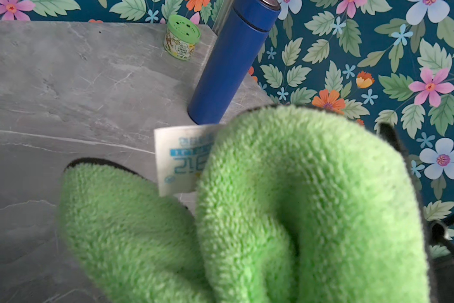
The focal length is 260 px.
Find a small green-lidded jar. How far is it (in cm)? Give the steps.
Pixel: (183, 33)
Opposite edges: (171, 54), (189, 19)
Size in pixels = sqrt((189 - 171)^2 + (54 - 19)^2) = 39 px
Real size ≈ 7.8 cm
Depth = focal length * real size / size in pixels = 260 * 7.8 / 39 = 52.0 cm
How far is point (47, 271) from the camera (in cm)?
26.1
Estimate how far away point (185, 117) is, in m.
0.47
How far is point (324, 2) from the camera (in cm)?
56.9
